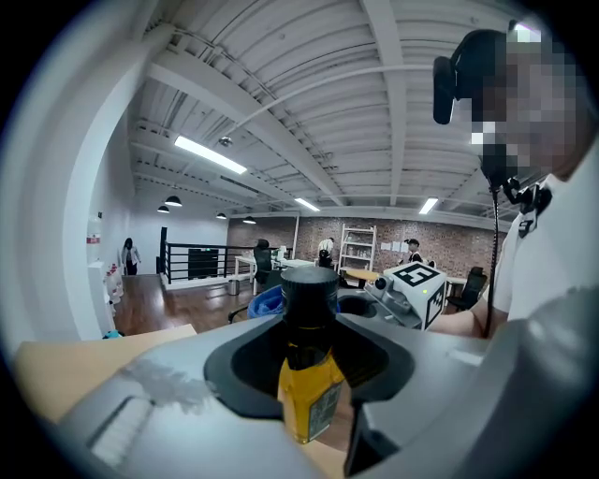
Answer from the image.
Of the surface at x=345, y=254 and the surface at x=237, y=262, which sits deeper in the scene? the surface at x=345, y=254
Is the surface at x=326, y=164 more remote from the camera than the surface at x=386, y=137? Reply YES or NO. YES
Looking at this photo, what's the depth of the surface at x=358, y=239? Round it. Say it as you would aloud. four hundred thirty-five centimetres
how far apart the surface at x=270, y=186 and the surface at x=358, y=239
Round it. Say it as you would aloud. three hundred twenty-two centimetres
How far is the surface at x=326, y=164 from the surface at x=386, y=137? Round it. Say it as you would aloud. one hundred thirty-two centimetres
Please report the distance between the lens and the surface at x=240, y=167. Round it. Say it as you would aloud. two hundred five centimetres
How far is the surface at x=240, y=167 from the surface at x=237, y=262? Round it. Say it as you would aloud. two hundred twenty-three centimetres
Depth estimate for the surface at x=270, y=186, please. Round it. Say it as you would aloud. four hundred twelve centimetres
